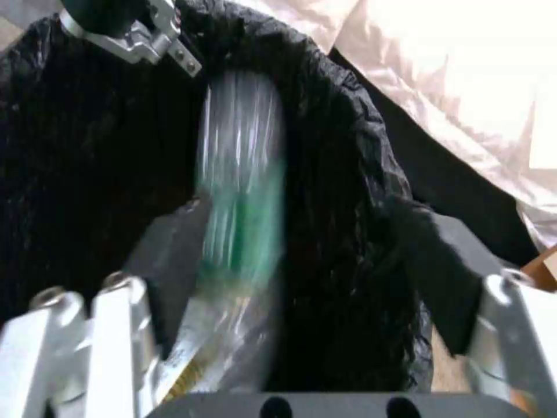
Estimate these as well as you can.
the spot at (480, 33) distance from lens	47.3 centimeters.
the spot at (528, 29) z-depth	48.4 centimeters.
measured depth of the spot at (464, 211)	70.6 centimeters.
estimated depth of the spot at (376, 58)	48.4 centimeters.
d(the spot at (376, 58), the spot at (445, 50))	11.5 centimeters.
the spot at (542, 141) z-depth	52.3 centimeters.
